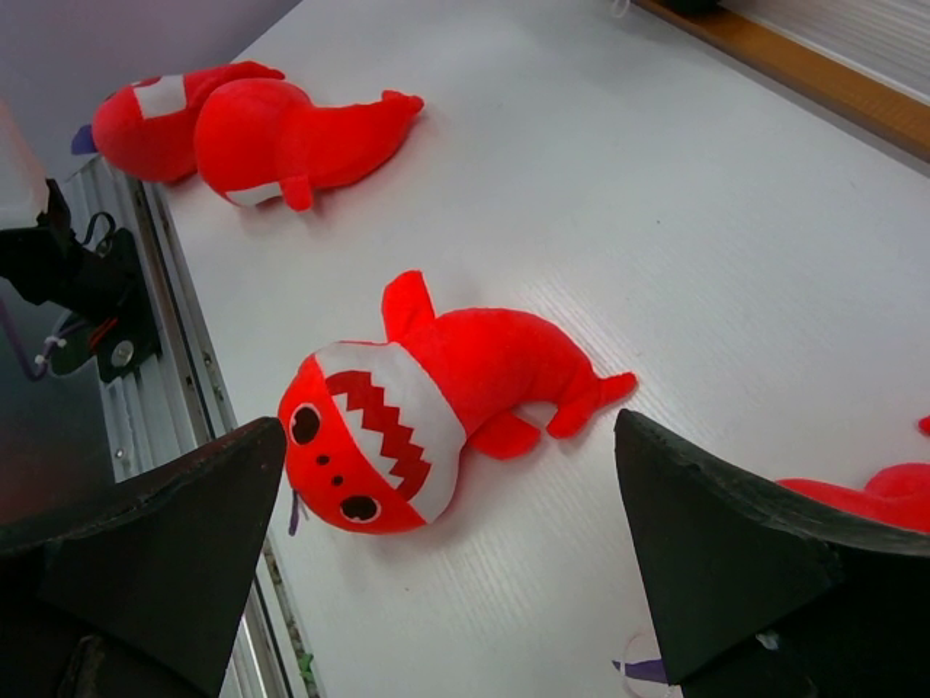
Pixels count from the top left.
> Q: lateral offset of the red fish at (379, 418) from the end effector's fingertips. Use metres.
0.041 left
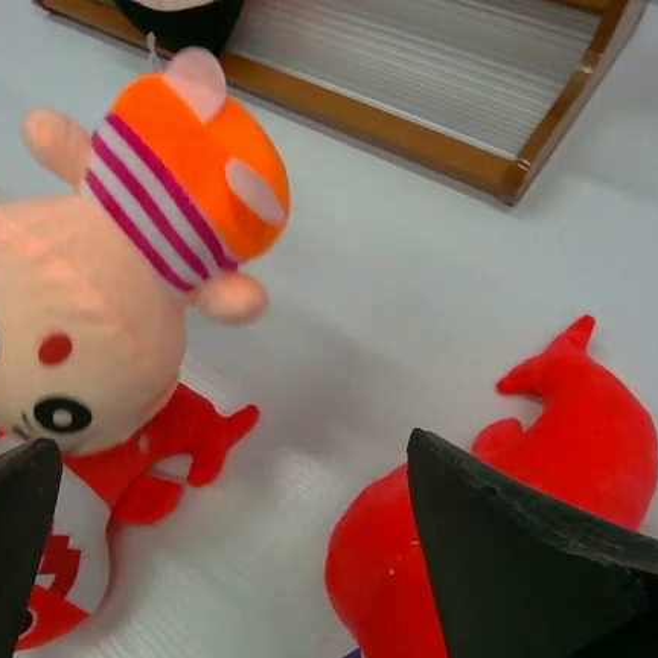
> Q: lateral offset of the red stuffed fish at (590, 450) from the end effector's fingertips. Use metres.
0.164 right
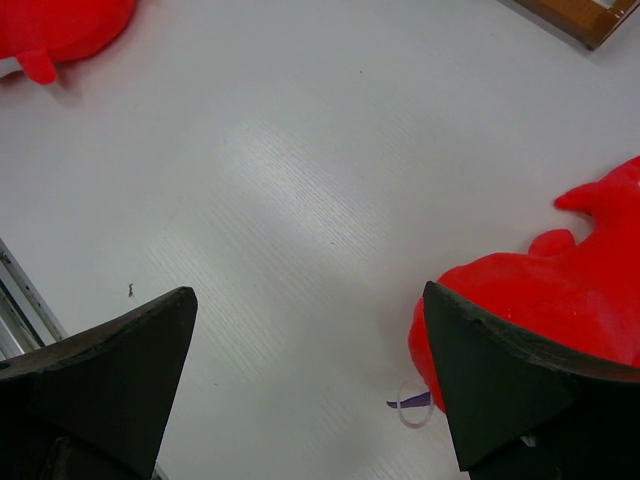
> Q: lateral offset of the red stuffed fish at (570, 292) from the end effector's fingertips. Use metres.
0.136 right
